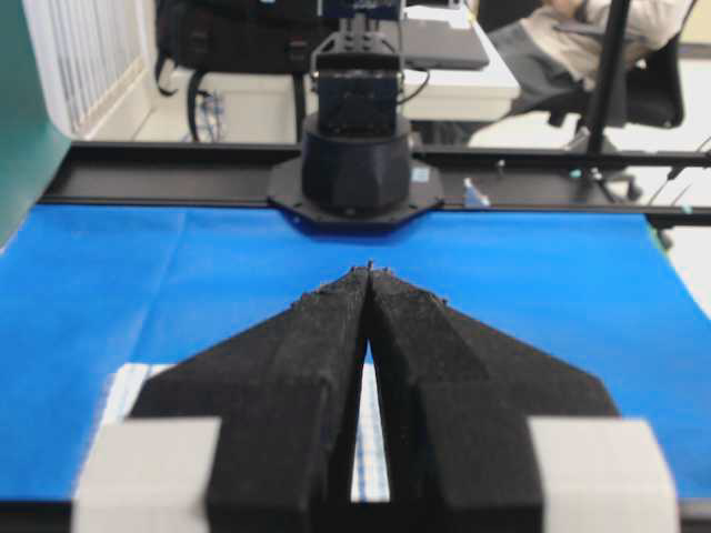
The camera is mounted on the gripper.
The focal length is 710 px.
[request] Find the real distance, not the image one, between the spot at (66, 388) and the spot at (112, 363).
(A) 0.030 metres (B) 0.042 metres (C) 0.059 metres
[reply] B
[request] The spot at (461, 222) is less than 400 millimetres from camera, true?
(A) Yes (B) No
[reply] B
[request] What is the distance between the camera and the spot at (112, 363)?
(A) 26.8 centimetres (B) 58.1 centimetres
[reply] B
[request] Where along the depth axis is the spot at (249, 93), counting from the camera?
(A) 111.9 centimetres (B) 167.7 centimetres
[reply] B
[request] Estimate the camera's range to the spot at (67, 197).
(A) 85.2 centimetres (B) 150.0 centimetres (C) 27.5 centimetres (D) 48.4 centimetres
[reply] A
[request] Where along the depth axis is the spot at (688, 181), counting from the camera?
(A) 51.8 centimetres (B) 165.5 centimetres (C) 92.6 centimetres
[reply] C
